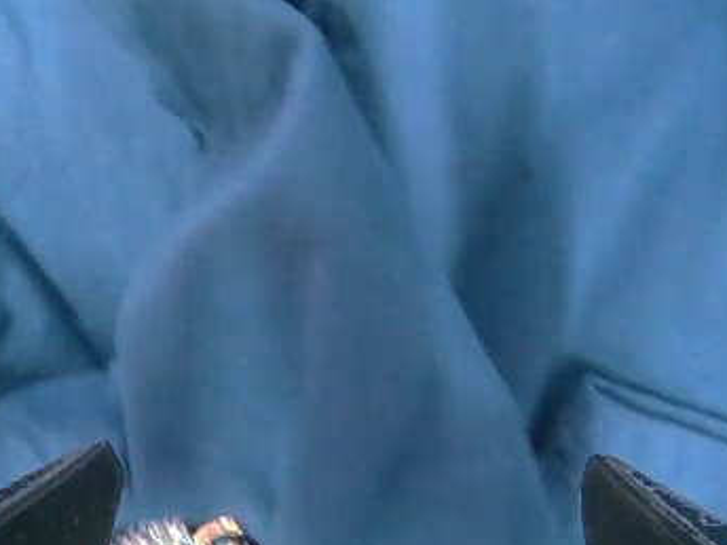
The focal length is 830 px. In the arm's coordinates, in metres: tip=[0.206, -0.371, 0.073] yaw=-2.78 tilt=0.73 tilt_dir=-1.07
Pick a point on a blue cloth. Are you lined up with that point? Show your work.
Blue cloth: pixel (379, 191)
Going straight down, the gripper lands at: (349, 469)
Gap right in the picture ~ 0.005 m
Gap up in the picture ~ 0.050 m
Picture right, in the arm's axes = (cos(yaw), sin(yaw)) = (cos(-2.78), sin(-2.78)) = (-0.935, -0.354)
Picture up, in the arm's axes = (-sin(yaw), cos(yaw)) = (0.354, -0.935)
Move = gap right * picture right + gap up * picture up = 0.005 * (-0.935, -0.354) + 0.050 * (0.354, -0.935) = (0.013, -0.049) m
Target = tip + move = (0.206, -0.371) + (0.013, -0.049) = (0.219, -0.420) m
Length of the move = sqrt(0.013**2 + (-0.049)**2) = 0.051 m
Lined up (within 0.02 m)? 0.051 >= 0.02, so no
